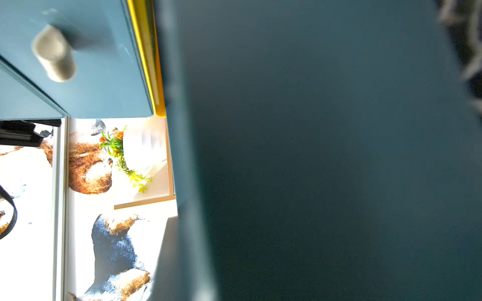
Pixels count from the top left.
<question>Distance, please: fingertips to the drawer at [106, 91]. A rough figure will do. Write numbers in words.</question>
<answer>six inches</answer>
